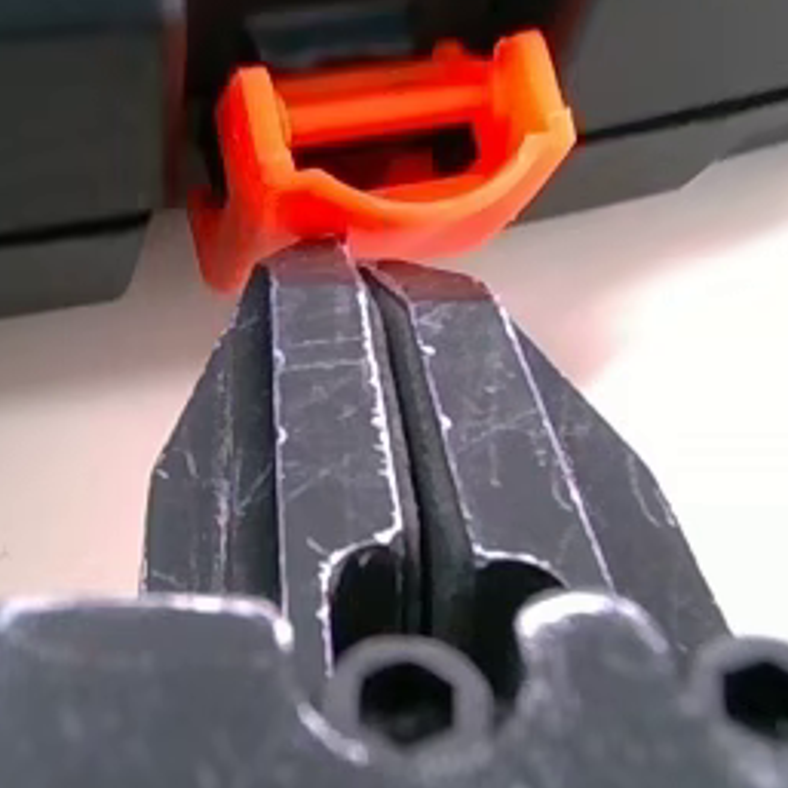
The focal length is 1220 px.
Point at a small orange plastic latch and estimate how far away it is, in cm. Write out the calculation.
Pixel: (412, 157)
Edge pixels: (225, 181), (570, 125)
Apparent size = √((570 - 225)² + (181 - 125)²) = 350 px
Real size ≈ 2.8 cm
Distance from the camera = focal length · real size / apparent size = 1220 · 2.8 / 350 = 9.8 cm
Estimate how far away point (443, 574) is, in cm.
6.5
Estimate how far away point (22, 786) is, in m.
0.044
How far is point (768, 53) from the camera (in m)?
0.123
